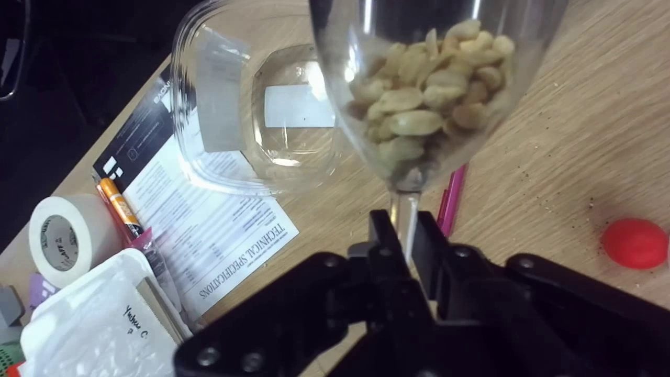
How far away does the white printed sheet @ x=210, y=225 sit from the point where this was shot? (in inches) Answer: about 20.8 inches
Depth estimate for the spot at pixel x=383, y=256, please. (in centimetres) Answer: about 12.5 centimetres
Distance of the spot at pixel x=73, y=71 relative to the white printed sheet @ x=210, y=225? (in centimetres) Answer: about 192.8 centimetres
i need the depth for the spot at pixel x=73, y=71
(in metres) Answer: about 1.939 metres
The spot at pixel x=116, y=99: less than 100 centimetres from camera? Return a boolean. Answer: false
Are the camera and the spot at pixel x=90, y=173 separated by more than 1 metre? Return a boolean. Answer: false
